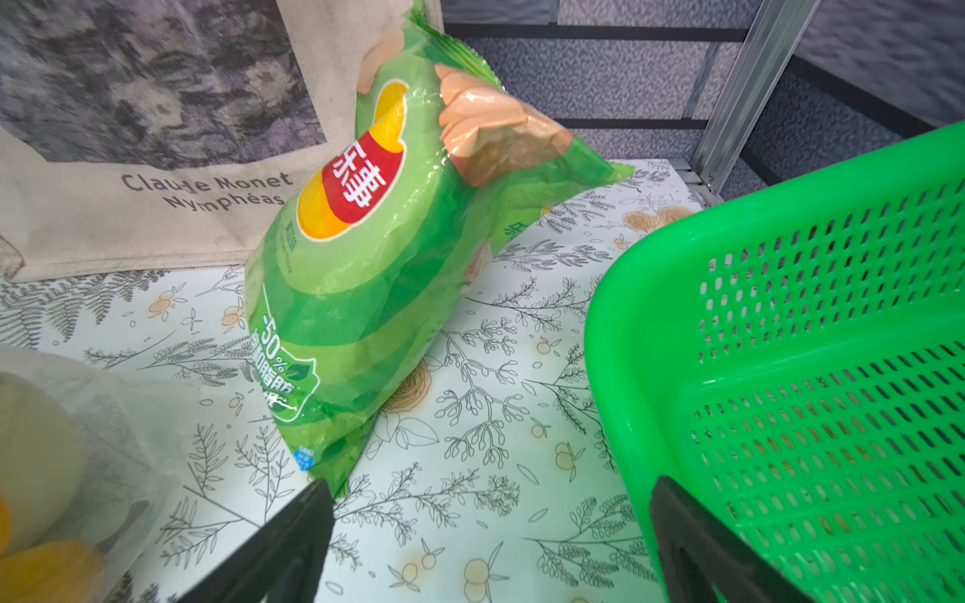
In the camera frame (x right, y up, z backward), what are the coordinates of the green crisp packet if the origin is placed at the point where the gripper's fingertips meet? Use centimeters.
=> (-4.3, 5.9, -4.6)
